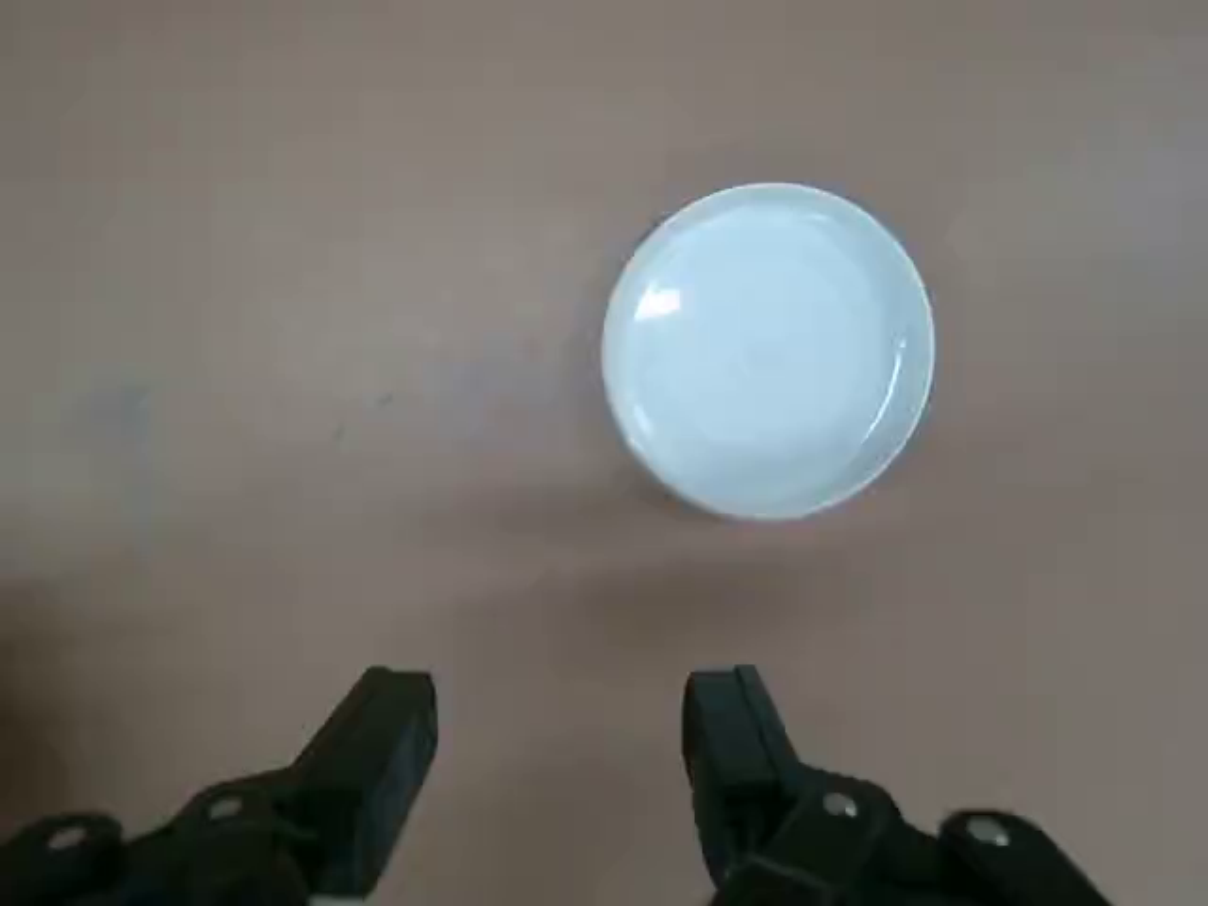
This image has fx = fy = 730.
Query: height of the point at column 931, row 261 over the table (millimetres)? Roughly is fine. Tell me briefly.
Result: Its height is 0 mm.
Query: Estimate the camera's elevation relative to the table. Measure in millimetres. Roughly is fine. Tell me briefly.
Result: The camera is at 419 mm.
